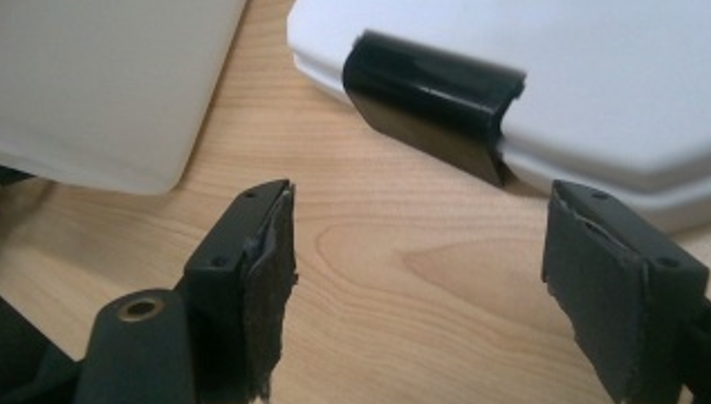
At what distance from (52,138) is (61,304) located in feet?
0.465

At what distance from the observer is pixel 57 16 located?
0.208m

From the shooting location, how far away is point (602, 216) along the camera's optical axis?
82 mm

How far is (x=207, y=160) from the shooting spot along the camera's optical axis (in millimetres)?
264

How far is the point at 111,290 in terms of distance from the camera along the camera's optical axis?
11.10 inches

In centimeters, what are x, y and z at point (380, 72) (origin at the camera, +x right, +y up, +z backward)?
(0.9, 4.4, -16.4)

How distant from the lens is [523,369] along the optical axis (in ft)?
0.455

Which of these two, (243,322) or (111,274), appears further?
(111,274)

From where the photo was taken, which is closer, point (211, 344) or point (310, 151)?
point (211, 344)

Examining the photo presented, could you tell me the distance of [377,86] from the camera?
166 mm

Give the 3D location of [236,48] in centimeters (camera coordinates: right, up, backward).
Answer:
(-6.8, 8.9, -28.1)

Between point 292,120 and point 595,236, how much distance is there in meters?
0.173

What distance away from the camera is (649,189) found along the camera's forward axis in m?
0.113

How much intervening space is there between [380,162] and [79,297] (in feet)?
0.718

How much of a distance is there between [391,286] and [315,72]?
0.305ft

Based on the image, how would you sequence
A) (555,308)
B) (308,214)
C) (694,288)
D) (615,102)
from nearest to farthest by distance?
1. (694,288)
2. (615,102)
3. (555,308)
4. (308,214)

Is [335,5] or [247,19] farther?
[247,19]

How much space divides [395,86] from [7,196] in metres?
0.406

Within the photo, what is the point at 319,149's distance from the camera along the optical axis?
0.705ft

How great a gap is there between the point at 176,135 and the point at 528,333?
20.0 centimetres

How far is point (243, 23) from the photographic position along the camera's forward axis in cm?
28.5

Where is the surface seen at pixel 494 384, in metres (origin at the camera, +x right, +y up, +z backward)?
(0.041, -0.053, -0.142)

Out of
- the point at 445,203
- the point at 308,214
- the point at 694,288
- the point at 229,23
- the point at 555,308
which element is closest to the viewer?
the point at 694,288
